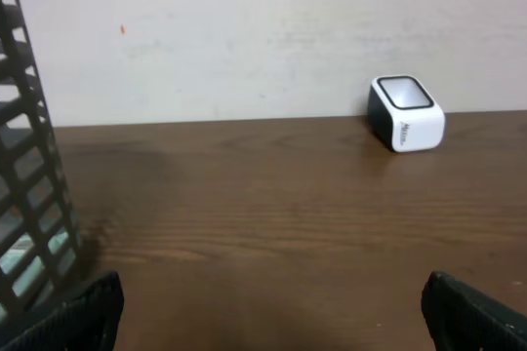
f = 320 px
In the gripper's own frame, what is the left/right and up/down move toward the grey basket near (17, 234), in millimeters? Go 159 mm left and 48 mm down.
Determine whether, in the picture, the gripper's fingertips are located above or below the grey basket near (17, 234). The gripper's fingertips appear below the grey basket near (17, 234) in the picture.
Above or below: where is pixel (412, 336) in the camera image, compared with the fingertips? In the camera image, pixel (412, 336) is below the fingertips.
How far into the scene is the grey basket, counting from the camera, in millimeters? Looks like 198 mm.
